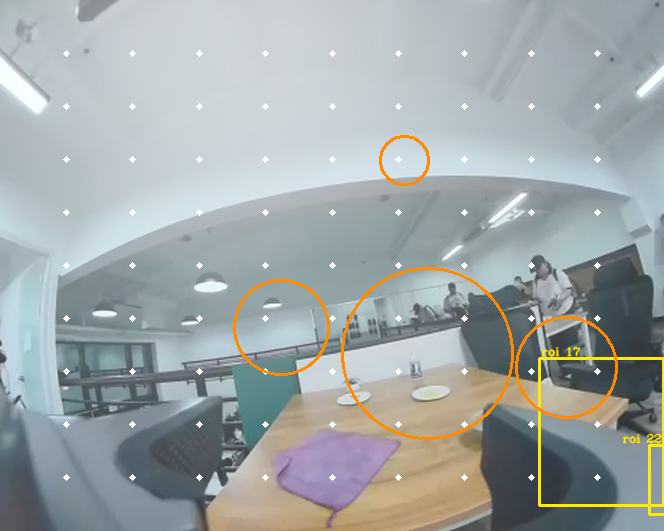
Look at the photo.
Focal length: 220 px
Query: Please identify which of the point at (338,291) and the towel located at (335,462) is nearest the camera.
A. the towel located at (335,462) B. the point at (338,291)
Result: A
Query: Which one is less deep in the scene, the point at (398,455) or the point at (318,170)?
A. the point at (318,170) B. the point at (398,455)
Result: B
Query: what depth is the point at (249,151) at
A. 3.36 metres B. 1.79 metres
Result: B
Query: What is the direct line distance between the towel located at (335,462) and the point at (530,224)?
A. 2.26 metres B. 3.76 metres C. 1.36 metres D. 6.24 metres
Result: D
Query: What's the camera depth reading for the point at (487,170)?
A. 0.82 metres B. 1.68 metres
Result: B
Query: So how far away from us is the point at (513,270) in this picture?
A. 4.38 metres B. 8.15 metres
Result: A
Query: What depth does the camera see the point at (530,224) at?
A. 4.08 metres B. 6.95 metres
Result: A
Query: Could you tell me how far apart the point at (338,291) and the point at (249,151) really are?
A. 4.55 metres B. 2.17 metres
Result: A
